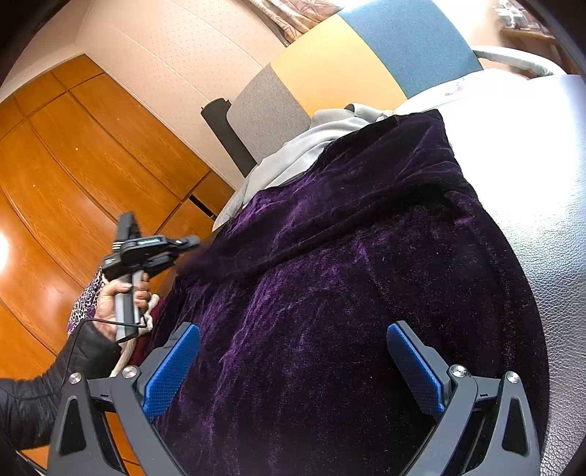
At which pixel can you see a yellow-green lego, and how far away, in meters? I can't spot any yellow-green lego.
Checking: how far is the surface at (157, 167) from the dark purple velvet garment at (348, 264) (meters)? 1.466 meters
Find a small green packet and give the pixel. I don't see a small green packet.
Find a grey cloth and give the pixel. (311, 147)
